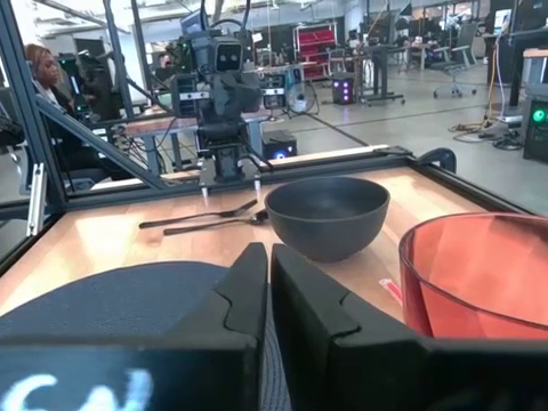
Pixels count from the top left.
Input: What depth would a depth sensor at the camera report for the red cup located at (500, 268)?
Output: 185 millimetres
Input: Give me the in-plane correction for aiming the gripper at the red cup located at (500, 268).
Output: right by 125 millimetres; down by 41 millimetres
